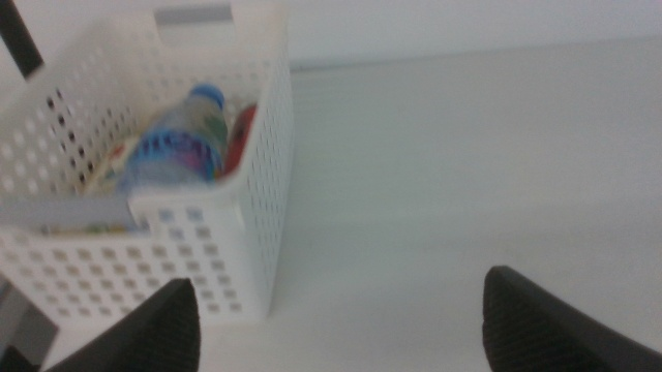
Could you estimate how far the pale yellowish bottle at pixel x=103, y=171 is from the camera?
Approx. 42.5 cm
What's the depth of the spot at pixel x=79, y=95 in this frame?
Approx. 41.4 cm
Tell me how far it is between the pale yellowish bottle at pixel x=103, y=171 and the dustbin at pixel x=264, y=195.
Approx. 18.5 cm
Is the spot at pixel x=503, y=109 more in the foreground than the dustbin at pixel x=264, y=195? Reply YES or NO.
NO
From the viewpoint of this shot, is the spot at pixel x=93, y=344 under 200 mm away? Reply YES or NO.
YES
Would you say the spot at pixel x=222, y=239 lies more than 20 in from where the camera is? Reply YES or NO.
NO
